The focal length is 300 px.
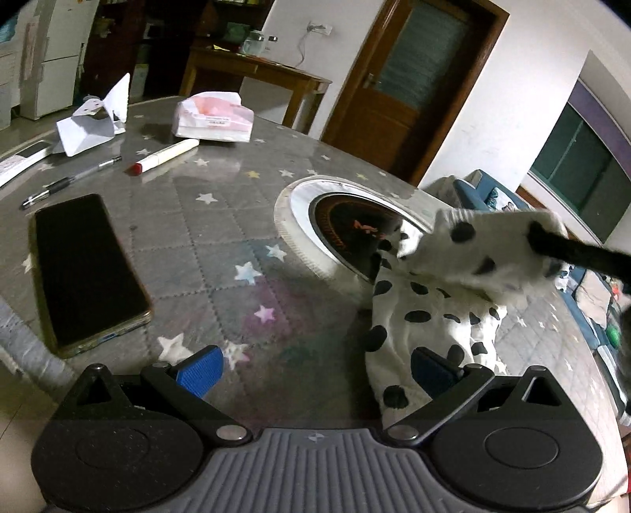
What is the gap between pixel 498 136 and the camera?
180.9 centimetres

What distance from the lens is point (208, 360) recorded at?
0.12 meters

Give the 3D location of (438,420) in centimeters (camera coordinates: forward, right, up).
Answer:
(6.4, 3.1, -3.7)

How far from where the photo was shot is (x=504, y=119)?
1713 mm

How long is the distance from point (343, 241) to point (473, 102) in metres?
2.22

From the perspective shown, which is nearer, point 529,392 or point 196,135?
point 529,392

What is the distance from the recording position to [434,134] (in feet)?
6.59

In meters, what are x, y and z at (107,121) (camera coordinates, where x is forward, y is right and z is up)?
(0.282, -0.291, 0.215)

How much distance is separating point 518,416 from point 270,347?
167 mm

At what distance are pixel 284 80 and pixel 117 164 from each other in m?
1.38

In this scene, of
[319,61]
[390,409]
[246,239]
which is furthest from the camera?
[319,61]

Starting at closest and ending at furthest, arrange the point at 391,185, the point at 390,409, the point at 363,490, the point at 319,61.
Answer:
1. the point at 363,490
2. the point at 390,409
3. the point at 391,185
4. the point at 319,61

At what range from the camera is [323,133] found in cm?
219.2

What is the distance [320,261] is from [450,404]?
9.30 inches

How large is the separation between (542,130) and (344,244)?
98.78 inches

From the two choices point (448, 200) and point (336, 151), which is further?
point (448, 200)

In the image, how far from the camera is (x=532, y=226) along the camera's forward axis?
175 mm

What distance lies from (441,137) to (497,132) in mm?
488

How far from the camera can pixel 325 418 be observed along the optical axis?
0.17m

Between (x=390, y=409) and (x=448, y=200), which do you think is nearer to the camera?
(x=390, y=409)

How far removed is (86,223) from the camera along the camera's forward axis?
19.6 cm

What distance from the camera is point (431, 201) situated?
0.64m

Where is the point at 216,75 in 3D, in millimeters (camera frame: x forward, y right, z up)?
(1995, -881, 1745)
